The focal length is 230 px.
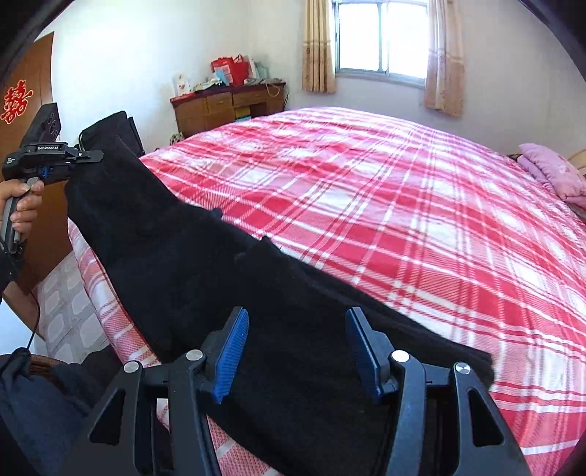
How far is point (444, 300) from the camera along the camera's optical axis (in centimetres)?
18.0

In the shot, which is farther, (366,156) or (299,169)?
(366,156)

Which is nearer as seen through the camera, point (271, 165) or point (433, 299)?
point (433, 299)

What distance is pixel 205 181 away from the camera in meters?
0.39

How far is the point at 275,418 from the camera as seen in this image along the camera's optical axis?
4.73 inches

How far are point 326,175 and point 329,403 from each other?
14.08 inches

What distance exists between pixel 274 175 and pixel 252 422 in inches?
14.66

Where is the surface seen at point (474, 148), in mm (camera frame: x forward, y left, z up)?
(753, -889, 512)

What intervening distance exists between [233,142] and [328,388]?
0.64m

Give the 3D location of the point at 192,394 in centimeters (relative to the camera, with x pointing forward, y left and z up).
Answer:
(5.6, 3.2, -4.5)

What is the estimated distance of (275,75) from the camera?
2.09 metres

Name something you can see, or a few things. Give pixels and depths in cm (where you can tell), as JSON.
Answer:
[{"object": "curtained window", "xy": [381, 37]}, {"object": "bed", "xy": [403, 204], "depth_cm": 31.3}, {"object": "black pants", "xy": [205, 264], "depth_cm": 22.1}, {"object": "pink pillow", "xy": [552, 171]}, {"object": "wooden desk", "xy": [227, 106], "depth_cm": 168.1}]

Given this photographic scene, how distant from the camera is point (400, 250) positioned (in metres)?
0.24

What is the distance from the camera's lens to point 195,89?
1.57 m

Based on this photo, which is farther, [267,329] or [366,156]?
[366,156]

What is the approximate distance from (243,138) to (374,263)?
0.57 metres

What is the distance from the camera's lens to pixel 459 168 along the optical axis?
1.523 ft

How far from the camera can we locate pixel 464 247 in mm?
235
